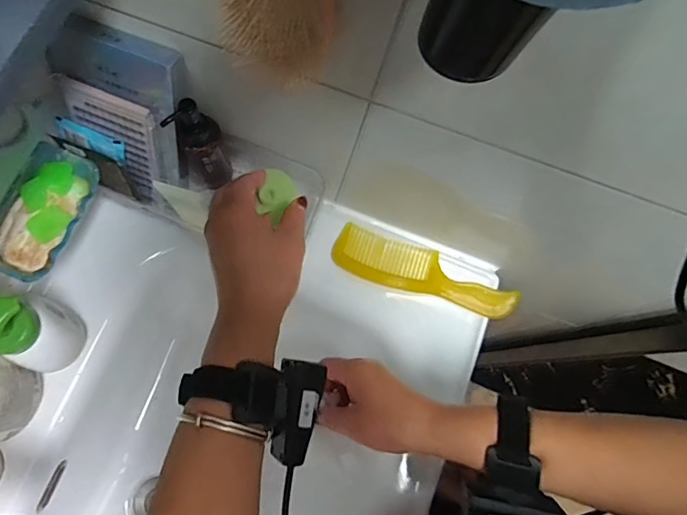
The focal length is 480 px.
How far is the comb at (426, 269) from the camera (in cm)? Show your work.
Endpoints: (335, 241), (517, 305)
Real size ≈ 21.8 cm
Size in pixels = √((517 - 335)² + (305 - 241)²) = 193 px
Depth = focal length × real size / size in pixels = 480 × 21.8 / 193 = 54.2 cm
